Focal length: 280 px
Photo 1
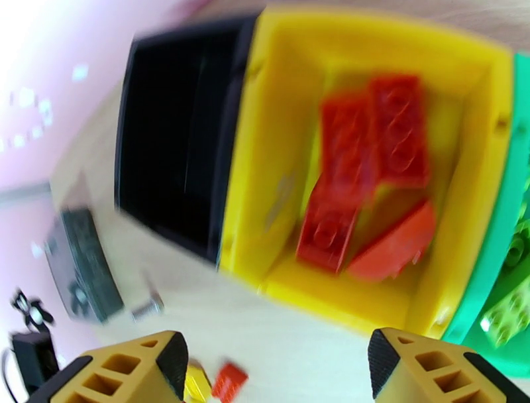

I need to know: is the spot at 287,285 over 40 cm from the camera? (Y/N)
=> N
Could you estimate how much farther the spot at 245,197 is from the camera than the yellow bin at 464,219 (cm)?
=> Approximately 4.0 cm.
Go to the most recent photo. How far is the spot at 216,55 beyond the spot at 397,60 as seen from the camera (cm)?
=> Roughly 9.3 cm.
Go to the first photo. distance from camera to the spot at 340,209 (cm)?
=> Depth: 17.3 cm.
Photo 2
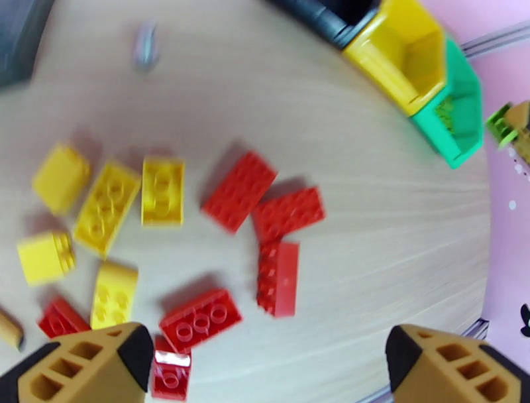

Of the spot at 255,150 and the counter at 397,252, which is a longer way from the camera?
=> The counter at 397,252 is further.
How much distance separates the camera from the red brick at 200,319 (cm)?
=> 20.3 cm, roughly.
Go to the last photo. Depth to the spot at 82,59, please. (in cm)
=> Around 18.0 cm.
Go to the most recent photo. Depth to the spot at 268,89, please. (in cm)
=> Roughly 25.2 cm.
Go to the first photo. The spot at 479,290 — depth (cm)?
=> About 8.7 cm.
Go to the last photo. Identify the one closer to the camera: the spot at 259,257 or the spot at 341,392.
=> Should be the spot at 259,257.
